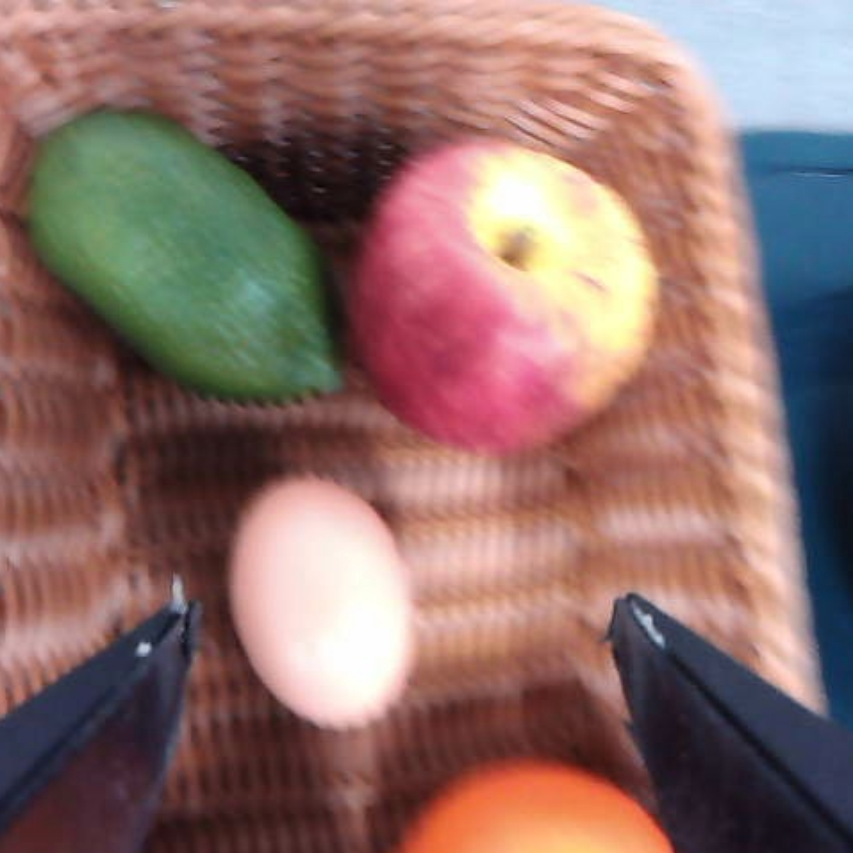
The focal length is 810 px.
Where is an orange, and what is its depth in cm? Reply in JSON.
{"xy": [516, 807], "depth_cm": 18.3}
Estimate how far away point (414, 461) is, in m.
0.238
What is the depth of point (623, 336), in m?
0.186
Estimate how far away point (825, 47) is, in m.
0.294
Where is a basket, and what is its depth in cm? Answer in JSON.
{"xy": [63, 480], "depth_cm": 20.4}
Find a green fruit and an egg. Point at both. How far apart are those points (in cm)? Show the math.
Green fruit: pixel (150, 223), depth: about 18.0 cm
Egg: pixel (316, 579), depth: about 19.0 cm
Offset in the image plane: about 8.8 cm
Depth offset = 19.0 - 18.0 = 1.0 cm
Distance = sqrt(offset in the image plane^2 + depth offset^2) = sqrt(8.8^2 + 1.0^2) = 8.9 cm
